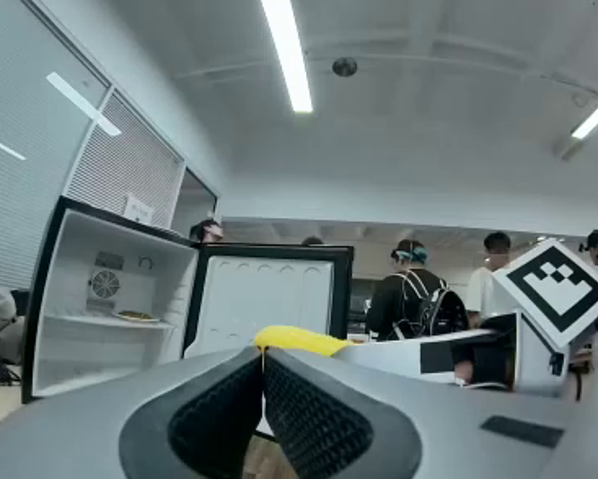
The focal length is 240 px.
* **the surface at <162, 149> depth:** 1.95 meters
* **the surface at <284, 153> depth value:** 3.21 meters
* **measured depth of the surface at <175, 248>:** 0.65 meters
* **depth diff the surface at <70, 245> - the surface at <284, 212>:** -2.51 meters
